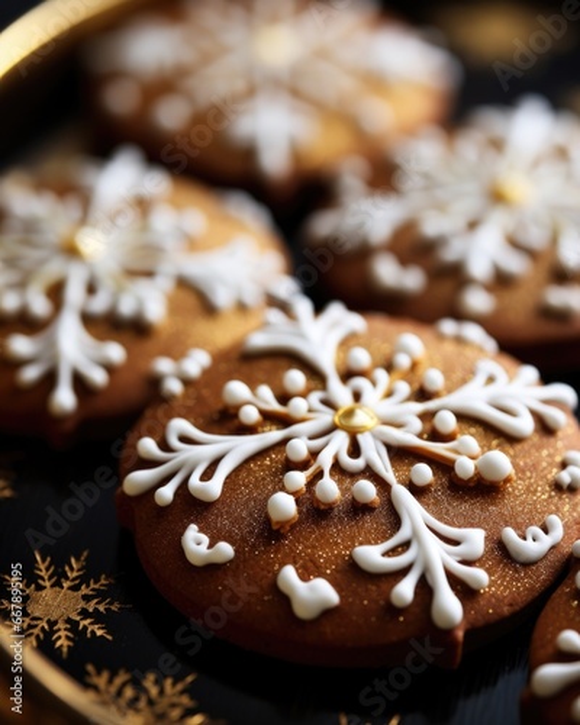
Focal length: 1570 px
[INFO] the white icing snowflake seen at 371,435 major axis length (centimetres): 5.7
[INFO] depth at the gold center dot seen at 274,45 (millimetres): 291
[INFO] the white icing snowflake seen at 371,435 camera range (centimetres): 21.2
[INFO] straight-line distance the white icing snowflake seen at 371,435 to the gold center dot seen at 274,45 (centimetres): 10.5
